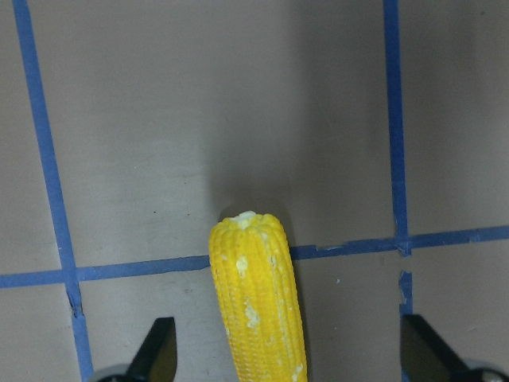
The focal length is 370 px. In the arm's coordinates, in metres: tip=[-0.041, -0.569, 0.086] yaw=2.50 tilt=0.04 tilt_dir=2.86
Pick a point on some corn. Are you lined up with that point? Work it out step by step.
Corn: pixel (251, 268)
Where the gripper would land: (275, 281)
Offset right in the picture: about -0.013 m
Offset up in the picture: about 0.009 m
Picture right, in the arm's axes = (cos(yaw), sin(yaw)) = (cos(2.50), sin(2.50)) = (-0.801, 0.598)
Picture up, in the arm's axes = (-sin(yaw), cos(yaw)) = (-0.598, -0.801)
Move = offset right * picture right + offset up * picture up = -0.013 * (-0.801, 0.598) + 0.009 * (-0.598, -0.801) = (0.005, -0.015) m
Target = tip + move = (-0.041, -0.569) + (0.005, -0.015) = (-0.036, -0.584) m
Distance to move = sqrt(0.005^2 + (-0.015)^2) = 0.016 m
Lined up (within 0.02 m)? 0.016 < 0.02, so yes
